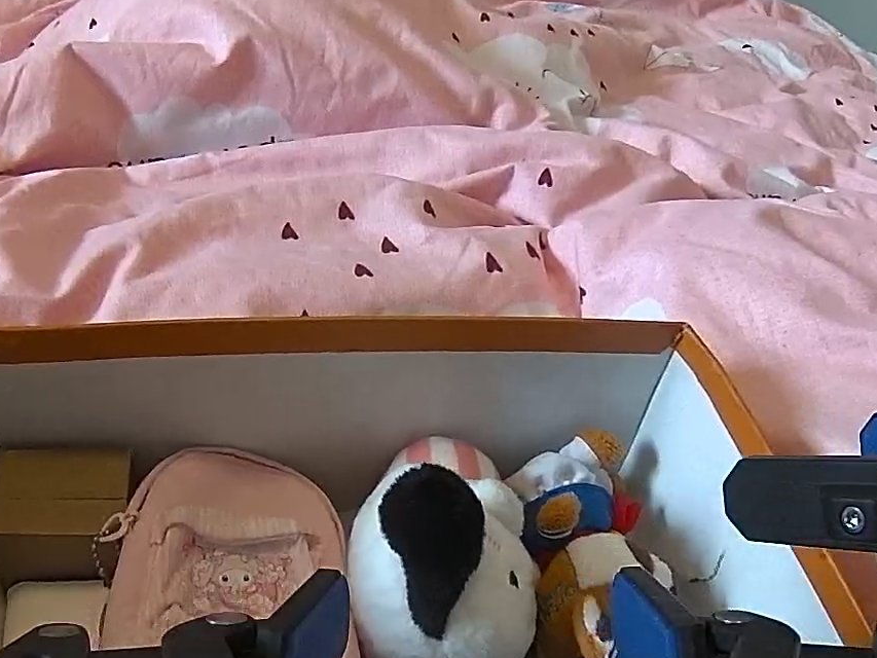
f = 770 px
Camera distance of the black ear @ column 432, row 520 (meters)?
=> I'd say 0.246 meters.
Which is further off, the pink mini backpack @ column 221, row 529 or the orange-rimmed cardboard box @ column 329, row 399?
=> Probably the orange-rimmed cardboard box.
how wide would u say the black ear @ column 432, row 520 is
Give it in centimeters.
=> It measures about 2.9 centimeters.
